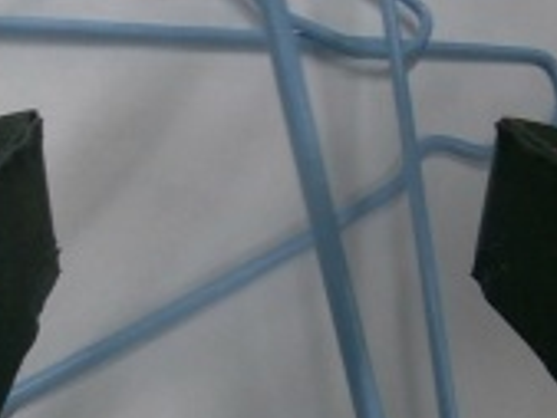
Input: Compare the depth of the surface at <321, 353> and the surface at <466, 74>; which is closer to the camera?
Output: The surface at <321, 353>.
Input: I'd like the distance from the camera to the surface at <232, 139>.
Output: 20 centimetres.
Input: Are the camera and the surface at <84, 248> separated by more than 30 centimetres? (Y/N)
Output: N.
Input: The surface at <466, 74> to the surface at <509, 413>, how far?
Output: 11 centimetres.
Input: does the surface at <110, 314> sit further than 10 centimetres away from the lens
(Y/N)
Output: Y.
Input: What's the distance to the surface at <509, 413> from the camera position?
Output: 20 centimetres.
